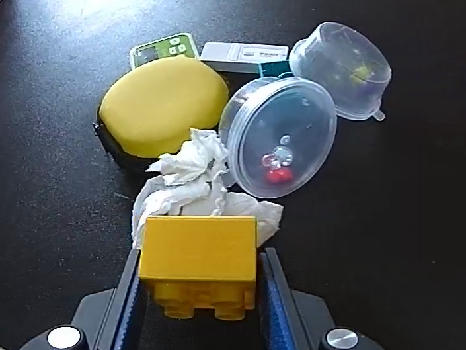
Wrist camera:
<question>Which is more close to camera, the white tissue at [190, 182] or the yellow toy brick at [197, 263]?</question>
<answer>yellow toy brick</answer>
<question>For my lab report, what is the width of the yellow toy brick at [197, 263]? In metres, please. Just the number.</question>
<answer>0.031</answer>
